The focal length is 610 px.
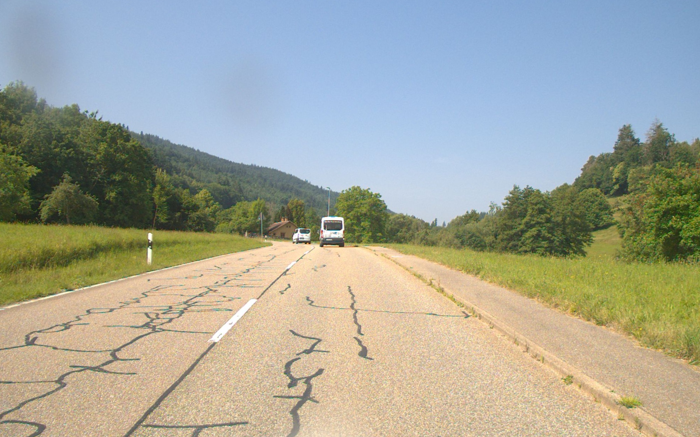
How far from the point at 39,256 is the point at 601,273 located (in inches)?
527

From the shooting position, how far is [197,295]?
1206cm

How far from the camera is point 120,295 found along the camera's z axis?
12.0 m

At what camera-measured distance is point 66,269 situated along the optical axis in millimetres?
15618

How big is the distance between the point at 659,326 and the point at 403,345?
312cm

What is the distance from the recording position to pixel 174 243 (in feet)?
95.7

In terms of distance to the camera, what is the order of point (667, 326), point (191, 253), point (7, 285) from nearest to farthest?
point (667, 326) < point (7, 285) < point (191, 253)

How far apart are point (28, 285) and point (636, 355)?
36.1 ft

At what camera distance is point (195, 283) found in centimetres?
1452

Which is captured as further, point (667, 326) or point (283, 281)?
point (283, 281)

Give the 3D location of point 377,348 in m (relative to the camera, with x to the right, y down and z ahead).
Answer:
(0.33, 1.48, 7.31)

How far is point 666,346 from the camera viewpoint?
7.01 metres

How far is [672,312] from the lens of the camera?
8.04 meters

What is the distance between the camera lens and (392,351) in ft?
23.1

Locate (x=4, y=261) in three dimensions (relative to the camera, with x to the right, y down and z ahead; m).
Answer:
(-7.84, 0.93, 13.92)

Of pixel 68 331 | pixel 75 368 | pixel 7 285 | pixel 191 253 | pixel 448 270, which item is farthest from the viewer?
pixel 191 253

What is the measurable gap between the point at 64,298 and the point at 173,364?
6.13 meters

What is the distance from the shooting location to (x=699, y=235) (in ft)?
90.4

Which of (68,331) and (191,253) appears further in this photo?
(191,253)

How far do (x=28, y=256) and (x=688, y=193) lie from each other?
2759 centimetres

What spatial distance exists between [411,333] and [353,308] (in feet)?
7.69

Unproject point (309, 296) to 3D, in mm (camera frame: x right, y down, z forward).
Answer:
(-809, 1463, 12063)
